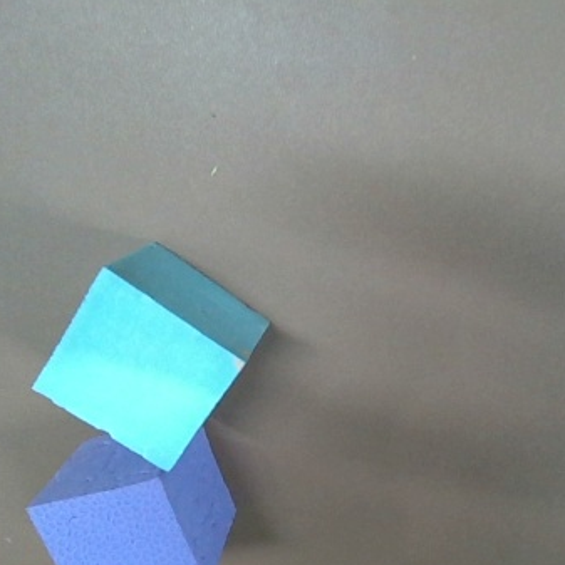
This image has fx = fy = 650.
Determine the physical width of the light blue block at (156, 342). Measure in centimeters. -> 6.0
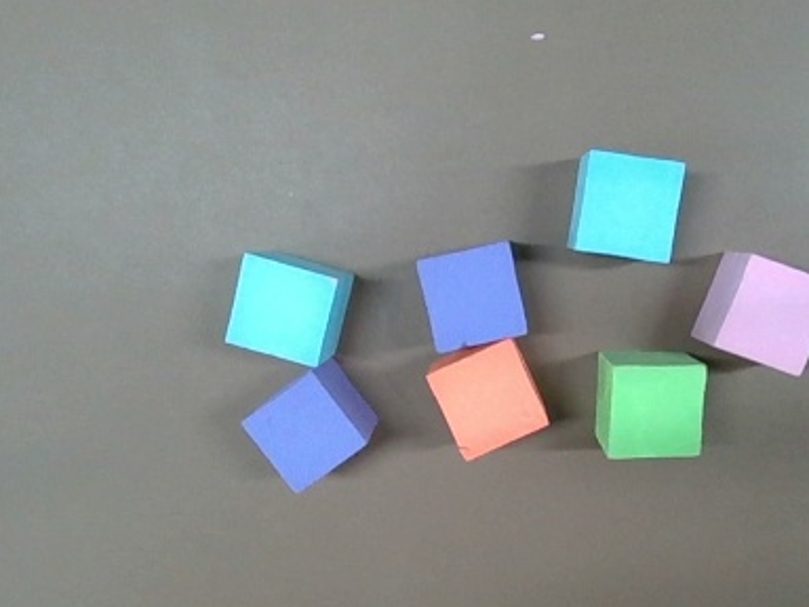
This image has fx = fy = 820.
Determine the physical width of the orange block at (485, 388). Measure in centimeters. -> 5.9
